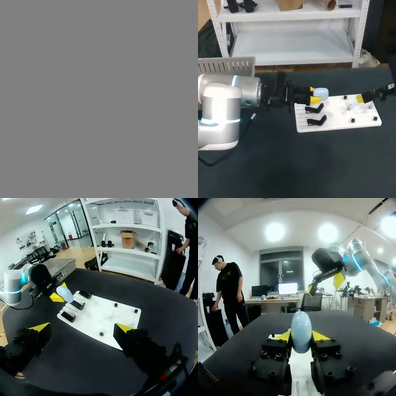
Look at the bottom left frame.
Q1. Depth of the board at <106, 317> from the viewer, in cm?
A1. 30.0 cm

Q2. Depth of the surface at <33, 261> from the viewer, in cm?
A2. 220.4 cm

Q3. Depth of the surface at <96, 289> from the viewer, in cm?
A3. 40.9 cm

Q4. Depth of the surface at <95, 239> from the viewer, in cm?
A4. 128.0 cm

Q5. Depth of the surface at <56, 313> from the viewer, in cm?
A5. 33.8 cm

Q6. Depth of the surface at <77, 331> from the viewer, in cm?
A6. 27.9 cm

